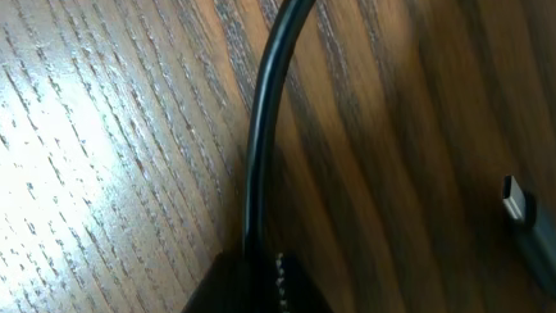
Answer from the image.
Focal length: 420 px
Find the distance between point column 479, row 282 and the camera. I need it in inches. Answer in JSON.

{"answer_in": 4.1}

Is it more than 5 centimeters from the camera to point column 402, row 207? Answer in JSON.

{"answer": true}

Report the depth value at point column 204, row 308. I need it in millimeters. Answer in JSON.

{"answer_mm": 69}

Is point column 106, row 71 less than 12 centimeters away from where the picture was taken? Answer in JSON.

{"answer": true}

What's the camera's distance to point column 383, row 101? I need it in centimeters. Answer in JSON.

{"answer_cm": 9.0}

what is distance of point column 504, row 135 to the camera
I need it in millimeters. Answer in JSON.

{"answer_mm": 95}

